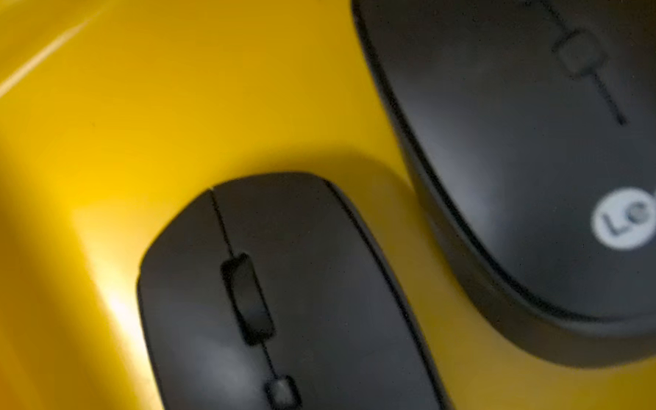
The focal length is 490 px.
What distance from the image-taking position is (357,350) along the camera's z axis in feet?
0.32

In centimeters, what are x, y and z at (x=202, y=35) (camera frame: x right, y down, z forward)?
(-3.2, -4.0, 12.6)

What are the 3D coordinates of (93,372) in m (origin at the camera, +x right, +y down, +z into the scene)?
(-0.068, 0.045, 0.131)

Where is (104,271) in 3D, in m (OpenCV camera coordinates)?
(-0.062, 0.017, 0.130)

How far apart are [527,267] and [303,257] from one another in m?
0.04

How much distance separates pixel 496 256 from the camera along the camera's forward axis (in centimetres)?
9.3

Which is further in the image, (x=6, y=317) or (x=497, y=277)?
(x=6, y=317)

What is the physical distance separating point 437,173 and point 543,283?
0.086 feet

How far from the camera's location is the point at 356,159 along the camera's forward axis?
12.7 cm

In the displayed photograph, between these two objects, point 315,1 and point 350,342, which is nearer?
point 350,342

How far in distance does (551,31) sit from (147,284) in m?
0.09

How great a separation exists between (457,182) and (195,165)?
0.222 ft

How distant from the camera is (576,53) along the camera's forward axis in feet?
0.31

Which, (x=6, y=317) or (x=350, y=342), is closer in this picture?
(x=350, y=342)

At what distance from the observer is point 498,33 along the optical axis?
9.6cm

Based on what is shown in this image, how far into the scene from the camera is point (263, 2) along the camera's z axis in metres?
0.12

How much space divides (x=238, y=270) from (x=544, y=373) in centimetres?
8.2

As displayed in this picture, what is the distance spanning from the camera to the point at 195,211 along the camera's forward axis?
0.342ft

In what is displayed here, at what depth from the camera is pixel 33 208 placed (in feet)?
0.43

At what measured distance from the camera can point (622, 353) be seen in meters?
0.10

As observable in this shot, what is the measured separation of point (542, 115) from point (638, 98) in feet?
0.05
